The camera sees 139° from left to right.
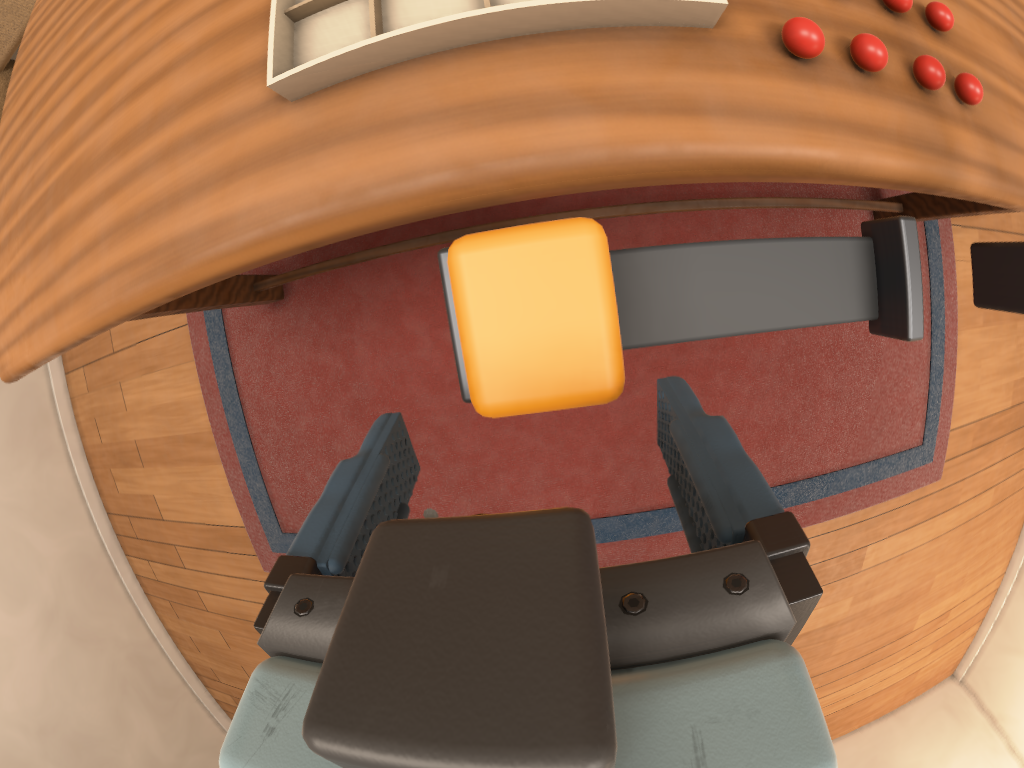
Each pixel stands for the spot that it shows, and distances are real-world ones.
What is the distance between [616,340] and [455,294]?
0.06 meters

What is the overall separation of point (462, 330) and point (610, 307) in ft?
0.16

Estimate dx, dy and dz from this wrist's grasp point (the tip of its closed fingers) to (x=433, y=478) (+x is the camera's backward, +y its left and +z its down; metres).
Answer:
(-0.922, 0.213, 0.232)

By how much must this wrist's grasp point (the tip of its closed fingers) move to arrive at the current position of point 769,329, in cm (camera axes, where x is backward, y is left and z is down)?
(-3.6, -12.9, -4.5)

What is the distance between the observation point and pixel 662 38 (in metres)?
0.17

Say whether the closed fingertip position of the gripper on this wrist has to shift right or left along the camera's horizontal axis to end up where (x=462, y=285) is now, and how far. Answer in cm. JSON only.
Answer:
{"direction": "left", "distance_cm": 2.3}

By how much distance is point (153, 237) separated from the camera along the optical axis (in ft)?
0.74

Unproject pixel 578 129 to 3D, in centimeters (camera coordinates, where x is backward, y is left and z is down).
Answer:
(-19.2, -3.5, -13.3)

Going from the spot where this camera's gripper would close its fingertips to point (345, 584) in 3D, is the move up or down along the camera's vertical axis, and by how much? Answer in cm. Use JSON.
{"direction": "down", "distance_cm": 2.3}

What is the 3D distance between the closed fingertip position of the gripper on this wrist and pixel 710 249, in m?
0.13

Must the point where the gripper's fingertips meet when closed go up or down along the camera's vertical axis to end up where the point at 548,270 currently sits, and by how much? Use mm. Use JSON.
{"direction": "up", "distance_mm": 52}

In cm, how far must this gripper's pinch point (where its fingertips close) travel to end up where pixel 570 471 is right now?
91.8

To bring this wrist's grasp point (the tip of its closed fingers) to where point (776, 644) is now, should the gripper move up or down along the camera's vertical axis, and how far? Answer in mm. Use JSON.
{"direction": "down", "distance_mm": 23}

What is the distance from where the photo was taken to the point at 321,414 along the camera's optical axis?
107.1 centimetres

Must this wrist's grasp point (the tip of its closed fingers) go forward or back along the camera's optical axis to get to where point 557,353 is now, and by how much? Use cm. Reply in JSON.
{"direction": "back", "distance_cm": 2.1}

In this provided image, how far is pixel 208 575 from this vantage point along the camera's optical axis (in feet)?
4.32

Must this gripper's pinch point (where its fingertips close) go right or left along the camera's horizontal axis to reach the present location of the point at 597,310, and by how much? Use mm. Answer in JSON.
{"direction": "right", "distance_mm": 20}

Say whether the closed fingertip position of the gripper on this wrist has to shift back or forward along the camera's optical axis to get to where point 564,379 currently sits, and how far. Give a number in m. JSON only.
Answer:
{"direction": "back", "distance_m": 0.020}

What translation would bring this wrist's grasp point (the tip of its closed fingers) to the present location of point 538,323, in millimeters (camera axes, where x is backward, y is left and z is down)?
(23, -1, -36)

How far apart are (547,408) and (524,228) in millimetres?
60
